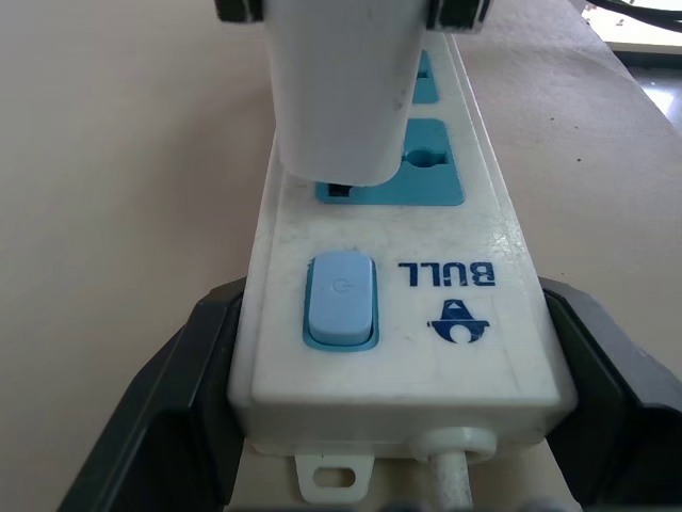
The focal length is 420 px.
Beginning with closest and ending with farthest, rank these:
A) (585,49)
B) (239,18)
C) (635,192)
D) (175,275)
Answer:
(239,18)
(175,275)
(635,192)
(585,49)

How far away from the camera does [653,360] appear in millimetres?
65

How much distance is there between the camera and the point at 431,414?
0.228 feet

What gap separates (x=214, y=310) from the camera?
7.8 cm

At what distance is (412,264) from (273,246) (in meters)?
0.029

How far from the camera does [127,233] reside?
129mm

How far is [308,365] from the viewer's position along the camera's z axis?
0.070 m

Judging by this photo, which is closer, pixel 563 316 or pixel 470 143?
pixel 563 316

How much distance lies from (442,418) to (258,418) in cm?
3.1

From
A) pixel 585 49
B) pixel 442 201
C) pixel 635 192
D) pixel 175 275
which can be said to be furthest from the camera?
pixel 585 49

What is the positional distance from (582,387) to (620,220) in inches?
3.96

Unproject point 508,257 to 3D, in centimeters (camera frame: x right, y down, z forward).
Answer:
(3.4, 0.0, 8.6)

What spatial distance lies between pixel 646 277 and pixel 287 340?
118mm

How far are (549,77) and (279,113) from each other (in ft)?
0.587

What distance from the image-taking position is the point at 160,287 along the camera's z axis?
11.7cm

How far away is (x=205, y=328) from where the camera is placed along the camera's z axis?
0.240 feet

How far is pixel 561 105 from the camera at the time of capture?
7.35 inches

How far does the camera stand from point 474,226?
0.091m

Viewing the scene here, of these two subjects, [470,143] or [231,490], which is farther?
[470,143]

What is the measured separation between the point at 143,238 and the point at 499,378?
108mm

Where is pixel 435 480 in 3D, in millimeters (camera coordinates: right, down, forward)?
(16, 39, 73)

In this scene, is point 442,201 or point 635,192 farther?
point 635,192

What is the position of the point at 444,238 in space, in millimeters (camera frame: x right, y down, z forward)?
(22, -4, 88)
